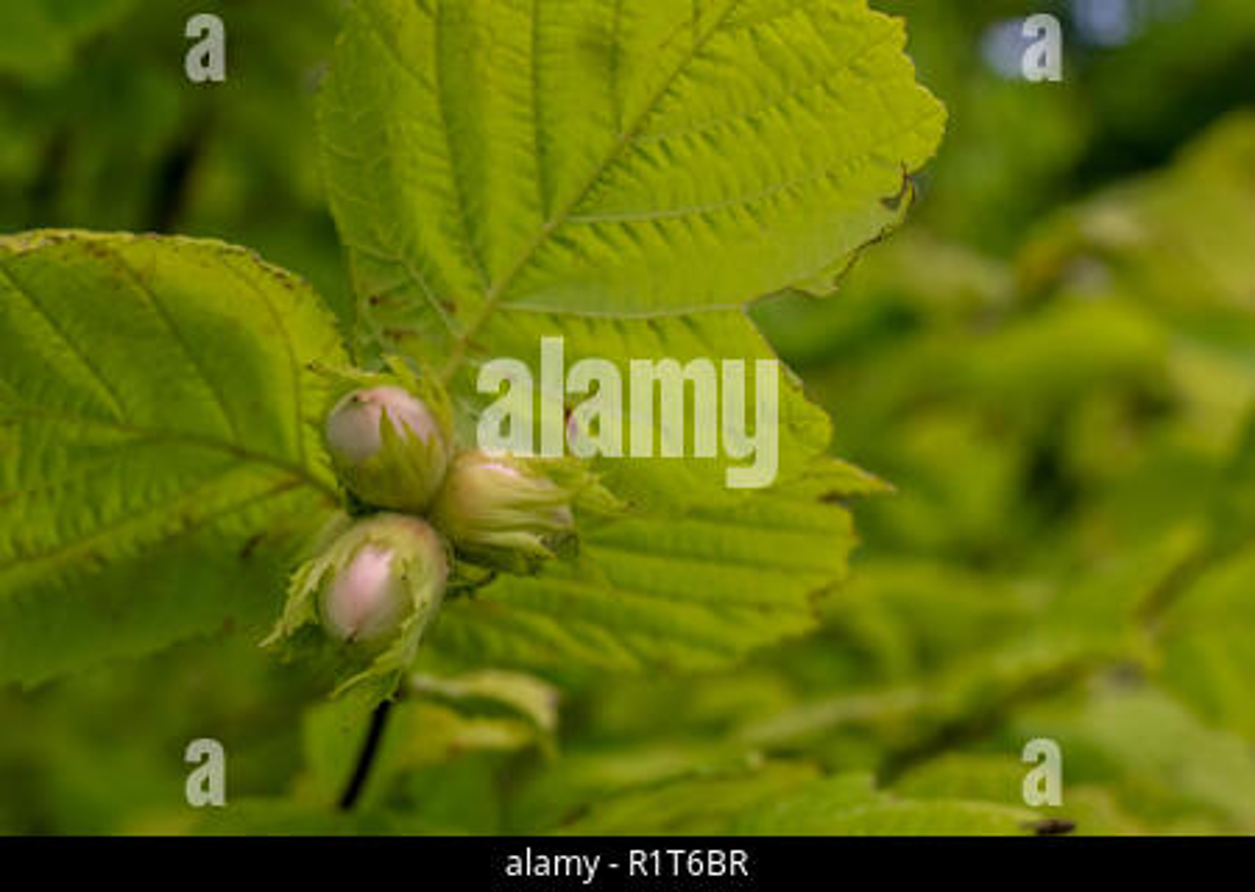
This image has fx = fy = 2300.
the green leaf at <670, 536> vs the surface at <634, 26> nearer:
surface at <634, 26>
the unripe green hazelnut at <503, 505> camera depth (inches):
11.9
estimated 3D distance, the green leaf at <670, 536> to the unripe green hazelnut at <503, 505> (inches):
2.7
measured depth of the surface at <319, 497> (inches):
13.7
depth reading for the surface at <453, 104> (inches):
12.8
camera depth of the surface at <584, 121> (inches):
12.8
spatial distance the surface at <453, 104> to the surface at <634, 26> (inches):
1.1
